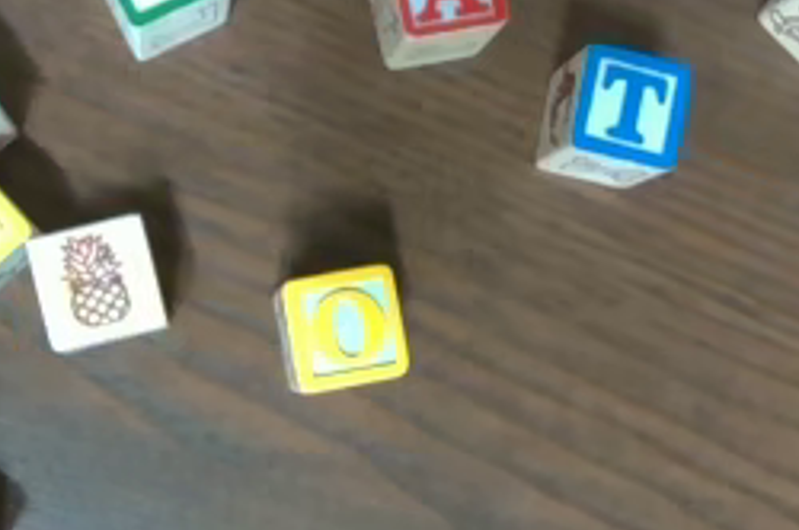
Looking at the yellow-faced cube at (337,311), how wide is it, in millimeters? 32mm
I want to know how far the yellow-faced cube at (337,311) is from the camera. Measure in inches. 10.7in
